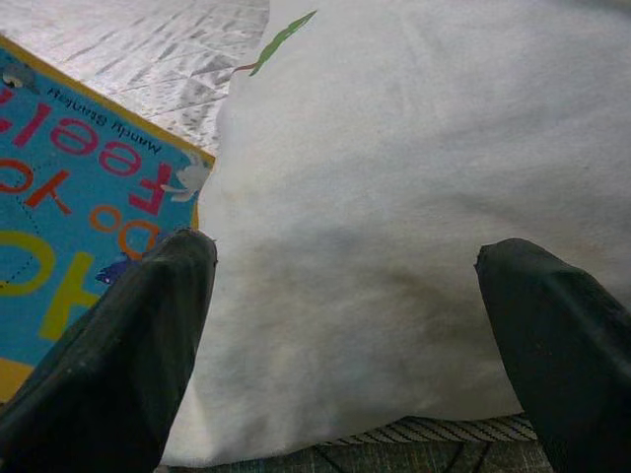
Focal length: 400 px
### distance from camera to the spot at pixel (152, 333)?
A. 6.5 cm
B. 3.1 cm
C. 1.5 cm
A

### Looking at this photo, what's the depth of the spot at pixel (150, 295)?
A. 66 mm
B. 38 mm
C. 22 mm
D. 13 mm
A

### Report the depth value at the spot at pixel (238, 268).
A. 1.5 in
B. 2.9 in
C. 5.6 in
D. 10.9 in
C

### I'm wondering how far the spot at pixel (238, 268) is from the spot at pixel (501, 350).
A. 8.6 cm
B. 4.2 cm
A

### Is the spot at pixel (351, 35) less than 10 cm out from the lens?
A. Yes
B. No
B

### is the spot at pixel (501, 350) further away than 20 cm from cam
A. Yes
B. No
B

